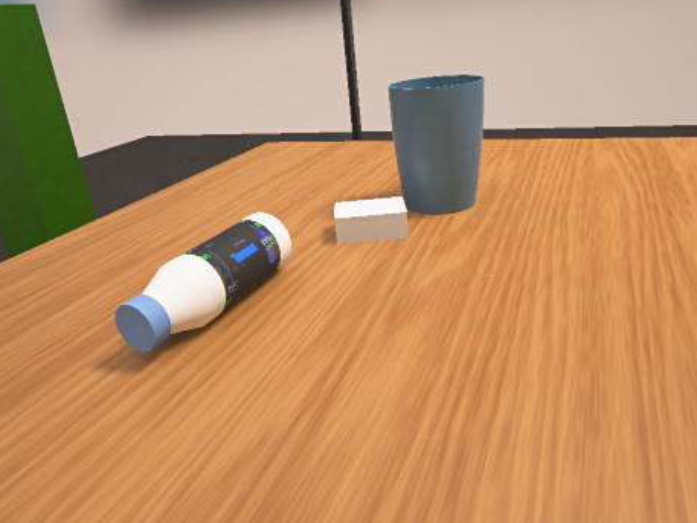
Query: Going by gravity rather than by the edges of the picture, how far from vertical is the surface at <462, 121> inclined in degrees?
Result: ~2 degrees.
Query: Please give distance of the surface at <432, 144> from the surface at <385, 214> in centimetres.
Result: ~7.6 centimetres.
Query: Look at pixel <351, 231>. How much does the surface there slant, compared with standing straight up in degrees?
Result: ~0 degrees.
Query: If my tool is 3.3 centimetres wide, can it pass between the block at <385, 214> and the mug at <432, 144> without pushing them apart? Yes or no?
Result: No.
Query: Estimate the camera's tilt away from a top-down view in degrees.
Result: ~66 degrees.
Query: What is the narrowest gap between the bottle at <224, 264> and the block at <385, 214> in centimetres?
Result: ~5.6 centimetres.
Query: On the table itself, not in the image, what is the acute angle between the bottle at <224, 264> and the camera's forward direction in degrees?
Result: ~28 degrees.
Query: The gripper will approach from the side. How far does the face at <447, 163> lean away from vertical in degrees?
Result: ~5 degrees.
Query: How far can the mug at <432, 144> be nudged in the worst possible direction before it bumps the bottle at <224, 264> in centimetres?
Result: ~14.4 centimetres.
